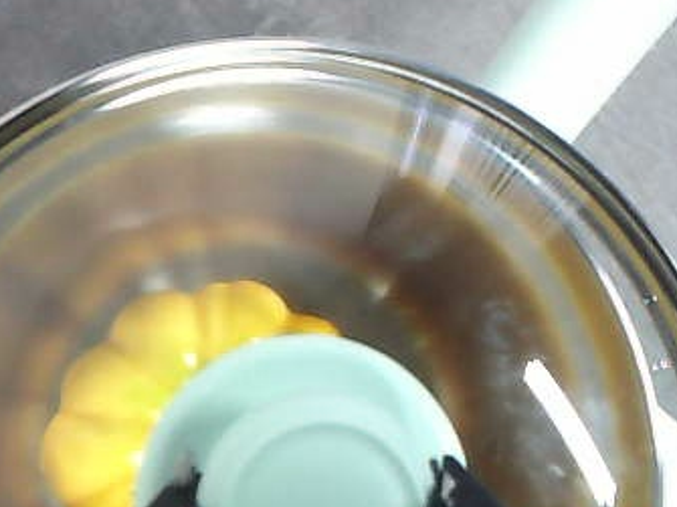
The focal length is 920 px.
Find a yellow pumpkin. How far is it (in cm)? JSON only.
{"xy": [132, 394], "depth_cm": 18.3}
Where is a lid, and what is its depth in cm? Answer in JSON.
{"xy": [263, 293], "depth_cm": 19.3}
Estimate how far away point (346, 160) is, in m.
0.176
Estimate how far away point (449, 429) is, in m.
0.133
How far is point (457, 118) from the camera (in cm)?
17.0
